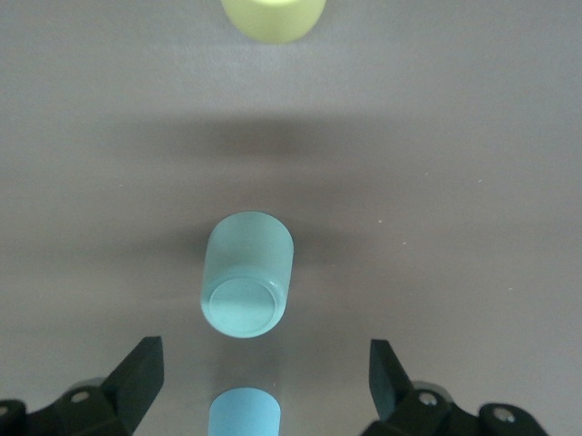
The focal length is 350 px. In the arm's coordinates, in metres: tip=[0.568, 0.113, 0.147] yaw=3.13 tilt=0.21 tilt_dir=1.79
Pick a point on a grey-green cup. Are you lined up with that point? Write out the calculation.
Grey-green cup: at (245, 278)
Going straight down, the gripper lands at: (270, 280)
Gap right in the image ≈ -0.015 m
Gap up in the image ≈ 0.002 m
Image right, in the arm's axes = (cos(yaw), sin(yaw)) = (cos(3.13), sin(3.13)) = (-1.000, 0.012)
Image up, in the arm's axes = (-sin(yaw), cos(yaw)) = (-0.012, -1.000)
Move = gap right × image right + gap up × image up = -0.015 × (-1.000, 0.012) + 0.002 × (-0.012, -1.000) = (0.015, -0.002) m
New position = tip + move = (0.568, 0.113) + (0.015, -0.002) = (0.583, 0.111) m
Length of the move = √(0.015² + (-0.002)²) = 0.015 m
Lined up (within 0.02 m)? 0.015 < 0.02, so yes
